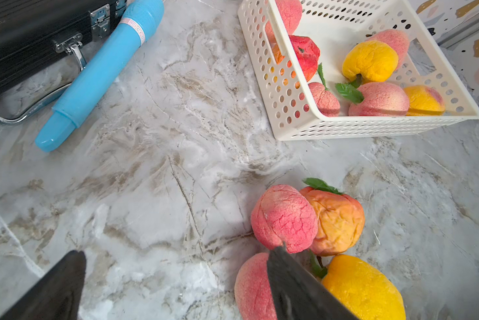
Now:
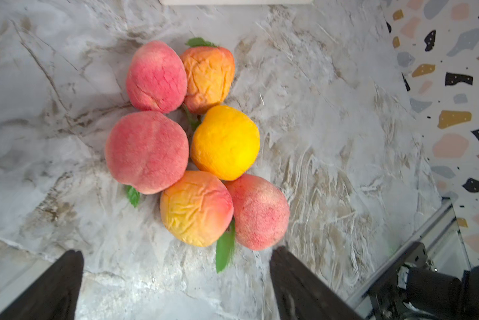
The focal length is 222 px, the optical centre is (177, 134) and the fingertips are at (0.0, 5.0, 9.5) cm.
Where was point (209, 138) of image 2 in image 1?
[347, 298]
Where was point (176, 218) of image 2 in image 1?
out of view
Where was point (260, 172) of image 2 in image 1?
out of view
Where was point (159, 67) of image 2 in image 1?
[297, 218]
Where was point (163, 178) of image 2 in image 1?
out of view
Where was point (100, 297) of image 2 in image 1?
out of view
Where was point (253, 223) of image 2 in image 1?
out of view
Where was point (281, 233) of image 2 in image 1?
out of view
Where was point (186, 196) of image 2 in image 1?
out of view
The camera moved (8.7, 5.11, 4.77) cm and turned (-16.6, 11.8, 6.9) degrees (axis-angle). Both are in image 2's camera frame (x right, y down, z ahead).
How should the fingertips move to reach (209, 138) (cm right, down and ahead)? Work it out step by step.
In image 1: (347, 298)
Lens distortion: small
With the camera's turn undone = (347, 298) rotated by (16.6, -11.8, -6.9) degrees = (278, 189)
Parallax in x = 278 − 209 = 69 px
Pixels from centre = 278 − 177 = 101 px
Depth = (focal length × move right − pixels from centre × move ahead) ÷ parallax = (222 × 8.7 − 101 × 4.77) ÷ 69 = (1931.4 − 481.77) ÷ 69 = 1449.63 ÷ 69 = 21.0 cm
Right of the camera = (x − centre x) × depth ÷ focal length = (209 − 177) × 21.0 ÷ 222 = 3.0 cm
Down from the camera = (y − centre y) × depth ÷ focal length = (138 − 134) × 21.0 ÷ 222 = 0.4 cm
Offset = (right, down, depth) − fingertips = (3.0, 0.4, 21.0) − (0.0, 5.0, 9.5) = (3.0, -4.6, 11.5) cm
Would closing now pinch that exact spot? no
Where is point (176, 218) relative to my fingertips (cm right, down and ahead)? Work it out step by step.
In image 1: out of view, so can't triangulate
Depth ≈ 19.2 cm
Right of the camera ≈ -0.1 cm
Down from the camera ≈ 6.8 cm
Offset = (right, down, depth) − fingertips = (-0.1, 6.8, 19.2) − (0.0, 5.0, 9.5) = (-0.1, 1.8, 9.7) cm
Would closing now pinch that exact spot? no
